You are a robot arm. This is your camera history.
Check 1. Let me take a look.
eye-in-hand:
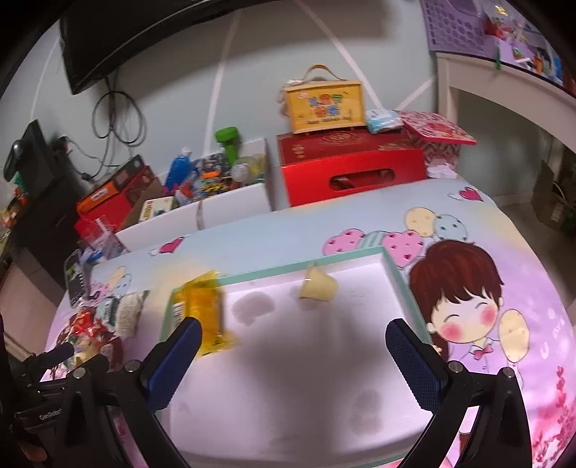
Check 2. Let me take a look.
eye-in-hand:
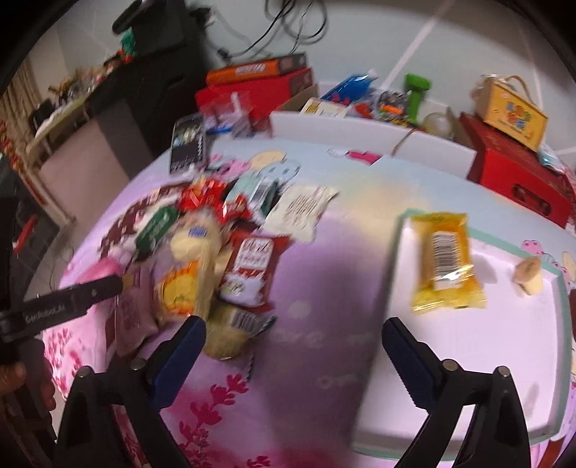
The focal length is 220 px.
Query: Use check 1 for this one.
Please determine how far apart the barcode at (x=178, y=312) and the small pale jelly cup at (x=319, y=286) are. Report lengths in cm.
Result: ~16.5 cm.
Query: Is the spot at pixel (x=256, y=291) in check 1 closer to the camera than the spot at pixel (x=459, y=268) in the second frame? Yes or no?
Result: No.
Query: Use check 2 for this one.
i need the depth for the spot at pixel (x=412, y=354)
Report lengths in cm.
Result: ~7.4 cm.
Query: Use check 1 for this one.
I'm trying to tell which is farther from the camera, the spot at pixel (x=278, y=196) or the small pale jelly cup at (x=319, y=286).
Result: The spot at pixel (x=278, y=196).
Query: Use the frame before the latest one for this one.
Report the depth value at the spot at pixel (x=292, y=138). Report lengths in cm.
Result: ~54.8 cm.
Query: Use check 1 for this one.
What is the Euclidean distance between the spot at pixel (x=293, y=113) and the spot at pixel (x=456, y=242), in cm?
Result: ~48.0 cm.
